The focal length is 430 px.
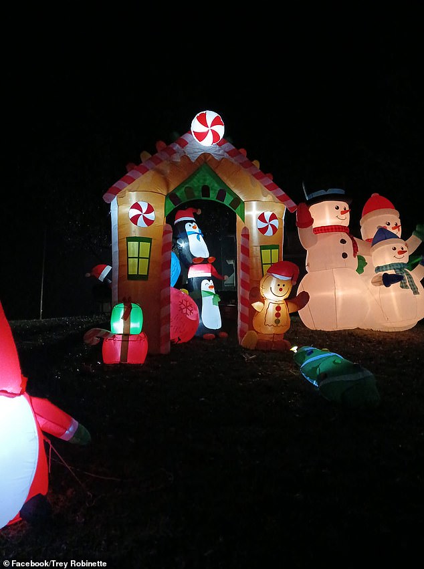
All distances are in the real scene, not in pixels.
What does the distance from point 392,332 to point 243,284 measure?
369cm

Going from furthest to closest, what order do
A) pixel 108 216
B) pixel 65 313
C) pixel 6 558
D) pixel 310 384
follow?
pixel 65 313 → pixel 108 216 → pixel 310 384 → pixel 6 558

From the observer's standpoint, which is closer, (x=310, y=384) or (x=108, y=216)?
(x=310, y=384)

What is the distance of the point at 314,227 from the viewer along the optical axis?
32.7ft

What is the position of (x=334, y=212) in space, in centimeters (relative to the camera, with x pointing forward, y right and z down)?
(987, 277, -164)

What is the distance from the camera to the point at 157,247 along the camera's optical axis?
8.19 meters

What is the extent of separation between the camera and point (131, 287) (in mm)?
8008

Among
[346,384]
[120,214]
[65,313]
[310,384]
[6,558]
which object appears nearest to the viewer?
[6,558]

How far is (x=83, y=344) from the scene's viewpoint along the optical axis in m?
8.59

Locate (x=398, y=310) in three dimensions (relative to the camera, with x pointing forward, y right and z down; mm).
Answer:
(9484, 4077, 569)

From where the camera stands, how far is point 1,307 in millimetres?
2623

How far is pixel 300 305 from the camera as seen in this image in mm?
8008

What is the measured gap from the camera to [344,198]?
9.98 m

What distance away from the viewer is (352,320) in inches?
378

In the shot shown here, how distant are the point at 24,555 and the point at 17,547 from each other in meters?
0.08

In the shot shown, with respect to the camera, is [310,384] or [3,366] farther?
[310,384]

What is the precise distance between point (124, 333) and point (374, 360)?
162 inches

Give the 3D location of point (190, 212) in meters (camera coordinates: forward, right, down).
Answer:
(10.67, -0.53, -1.77)

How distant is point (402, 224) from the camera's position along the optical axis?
1466cm

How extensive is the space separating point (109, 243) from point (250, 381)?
13.0m

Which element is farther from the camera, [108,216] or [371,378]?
[108,216]

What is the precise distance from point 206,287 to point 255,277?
1.51 m

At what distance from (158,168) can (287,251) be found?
1278cm
